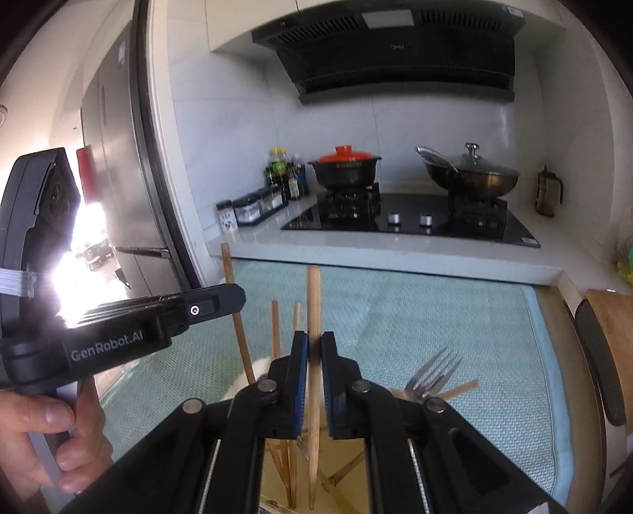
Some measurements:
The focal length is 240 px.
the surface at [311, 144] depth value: 1.002 metres.
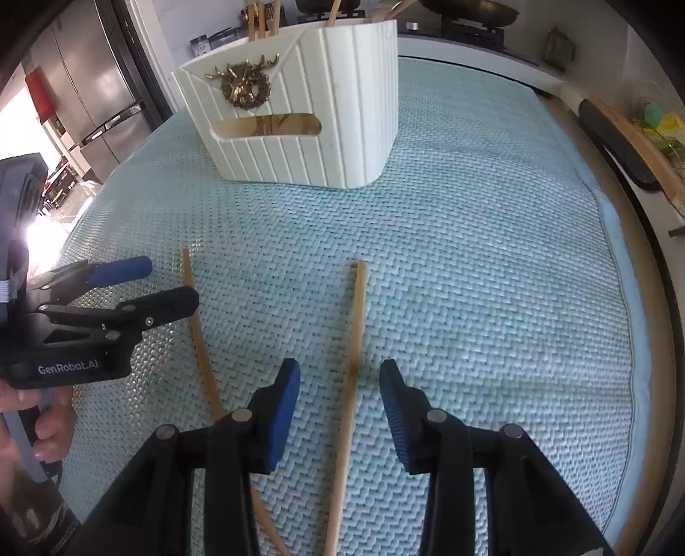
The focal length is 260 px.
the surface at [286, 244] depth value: 0.182 metres.
